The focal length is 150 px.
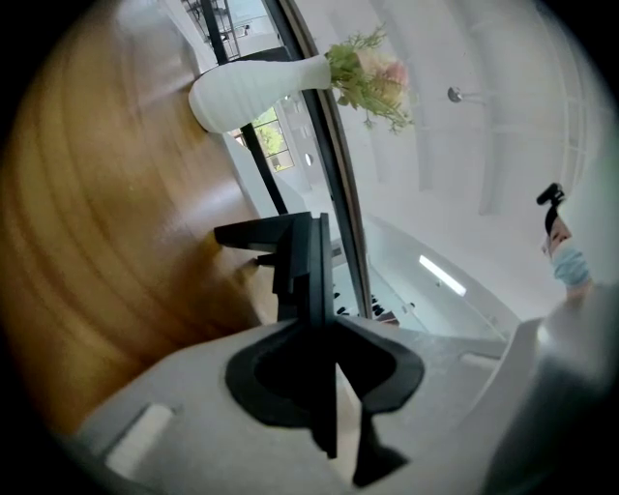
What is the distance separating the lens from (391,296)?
3766 millimetres

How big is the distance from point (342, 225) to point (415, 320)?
399.9 cm

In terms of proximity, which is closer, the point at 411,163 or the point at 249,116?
the point at 249,116

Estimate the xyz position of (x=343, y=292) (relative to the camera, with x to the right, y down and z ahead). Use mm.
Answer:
(908, 1414, 4359)

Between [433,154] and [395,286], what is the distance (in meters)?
3.544

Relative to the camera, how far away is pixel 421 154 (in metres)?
2.586

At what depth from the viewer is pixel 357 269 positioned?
669 millimetres

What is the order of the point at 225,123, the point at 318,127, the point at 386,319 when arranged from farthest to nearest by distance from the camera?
the point at 386,319
the point at 318,127
the point at 225,123

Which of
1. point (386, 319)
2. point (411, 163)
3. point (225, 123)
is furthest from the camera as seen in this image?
point (411, 163)

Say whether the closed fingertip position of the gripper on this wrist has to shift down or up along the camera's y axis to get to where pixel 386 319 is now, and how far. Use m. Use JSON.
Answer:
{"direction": "down", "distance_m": 0.711}

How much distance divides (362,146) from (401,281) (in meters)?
4.276

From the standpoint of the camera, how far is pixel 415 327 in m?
2.912

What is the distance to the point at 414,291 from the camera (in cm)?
336.8

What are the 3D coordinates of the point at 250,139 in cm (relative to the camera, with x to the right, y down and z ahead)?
(-17.0, -28.4, 31.7)

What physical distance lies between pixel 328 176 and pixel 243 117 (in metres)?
0.316

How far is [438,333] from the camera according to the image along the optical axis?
2.522 m

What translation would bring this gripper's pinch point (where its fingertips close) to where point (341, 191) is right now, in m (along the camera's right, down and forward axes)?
(0.082, -0.235, 0.349)

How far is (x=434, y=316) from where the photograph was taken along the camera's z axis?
275.5cm

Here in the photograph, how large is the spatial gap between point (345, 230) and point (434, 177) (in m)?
3.505

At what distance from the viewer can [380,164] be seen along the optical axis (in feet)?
11.964

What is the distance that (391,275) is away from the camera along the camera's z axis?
4.103 m

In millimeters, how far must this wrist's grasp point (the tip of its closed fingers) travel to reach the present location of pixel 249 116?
272

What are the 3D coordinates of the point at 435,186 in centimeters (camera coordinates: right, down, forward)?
(264.0, -132.8, 251.1)

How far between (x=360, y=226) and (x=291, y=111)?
6.830 metres

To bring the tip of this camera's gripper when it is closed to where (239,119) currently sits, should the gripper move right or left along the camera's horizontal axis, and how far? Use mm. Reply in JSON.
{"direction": "left", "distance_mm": 116}

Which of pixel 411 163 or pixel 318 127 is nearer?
pixel 318 127
